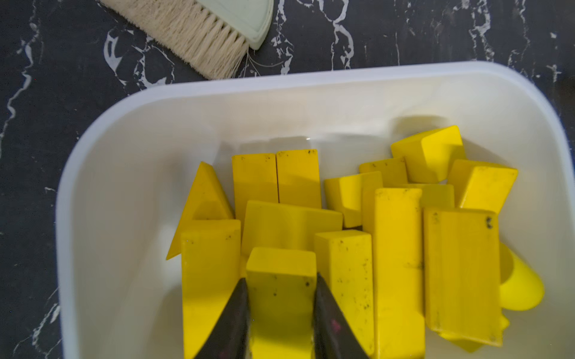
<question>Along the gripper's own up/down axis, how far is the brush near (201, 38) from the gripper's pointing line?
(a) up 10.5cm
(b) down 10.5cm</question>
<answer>(a) up 10.5cm</answer>
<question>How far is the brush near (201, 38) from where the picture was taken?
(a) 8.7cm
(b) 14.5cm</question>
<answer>(b) 14.5cm</answer>
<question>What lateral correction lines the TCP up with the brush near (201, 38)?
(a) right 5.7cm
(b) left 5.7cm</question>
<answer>(b) left 5.7cm</answer>
